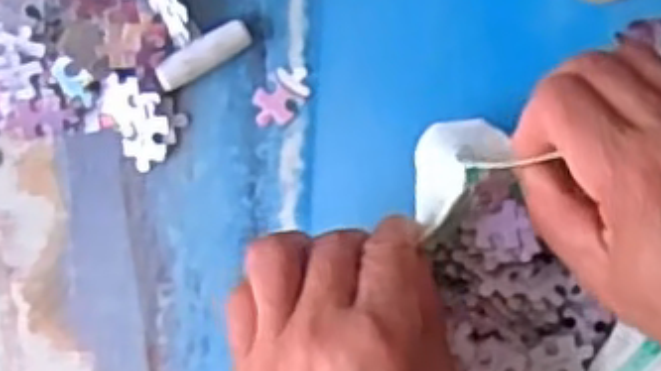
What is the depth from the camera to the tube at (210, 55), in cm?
49.3
